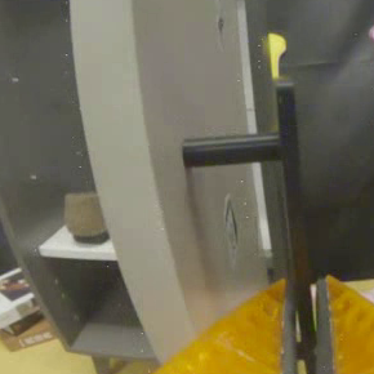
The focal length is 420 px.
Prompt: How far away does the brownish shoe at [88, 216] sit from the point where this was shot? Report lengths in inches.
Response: Approx. 22.8 in.

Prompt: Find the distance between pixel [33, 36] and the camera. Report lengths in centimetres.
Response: Approx. 62.6 cm.

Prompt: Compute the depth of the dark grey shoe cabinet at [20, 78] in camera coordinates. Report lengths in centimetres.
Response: Approx. 60.2 cm.

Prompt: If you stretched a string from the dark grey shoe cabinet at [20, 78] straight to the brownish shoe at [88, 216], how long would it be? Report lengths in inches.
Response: Approx. 10.3 in.

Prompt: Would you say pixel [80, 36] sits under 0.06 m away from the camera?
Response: No.

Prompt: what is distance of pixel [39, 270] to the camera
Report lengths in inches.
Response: Approx. 24.4 in.

